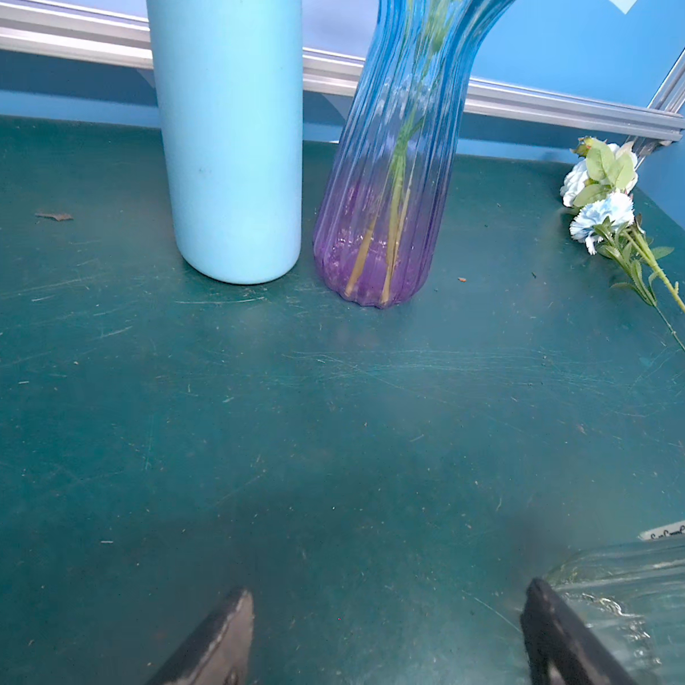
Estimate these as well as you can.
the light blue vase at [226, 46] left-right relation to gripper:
left
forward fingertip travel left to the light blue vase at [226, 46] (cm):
18
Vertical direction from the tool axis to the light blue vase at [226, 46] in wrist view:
up
